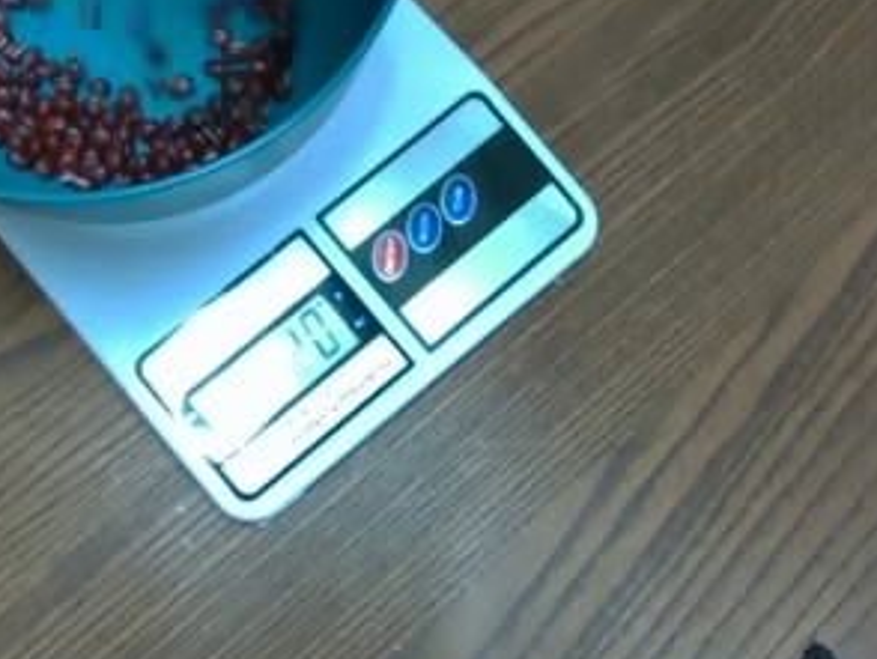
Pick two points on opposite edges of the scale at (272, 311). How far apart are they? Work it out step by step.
Physical span ≈ 15.1 cm
Opposite edges: (111, 371), (478, 70)
Span in pixels = √((478 − 111)² + (371 − 70)²) = 475 px
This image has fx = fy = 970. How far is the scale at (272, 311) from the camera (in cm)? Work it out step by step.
Distance from the camera = focal length × physical span ÷ span in pixels = 970 × 15.1 ÷ 475 = 30.8 cm
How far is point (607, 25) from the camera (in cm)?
33.8
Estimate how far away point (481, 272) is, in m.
0.305
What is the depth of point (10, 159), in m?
0.283
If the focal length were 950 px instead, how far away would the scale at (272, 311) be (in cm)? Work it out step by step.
Distance from the camera = focal length × physical span ÷ span in pixels = 950 × 15.1 ÷ 475 = 30.2 cm
